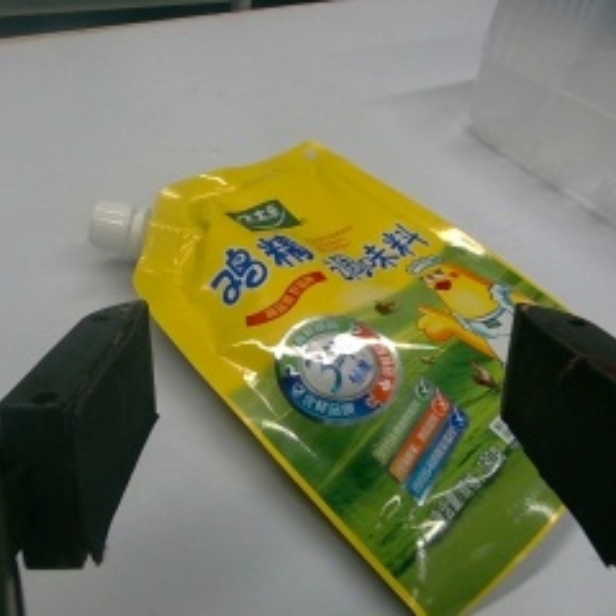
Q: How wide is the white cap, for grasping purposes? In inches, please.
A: 0.8 inches.
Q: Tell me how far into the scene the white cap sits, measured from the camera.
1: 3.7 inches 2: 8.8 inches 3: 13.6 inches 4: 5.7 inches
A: 2
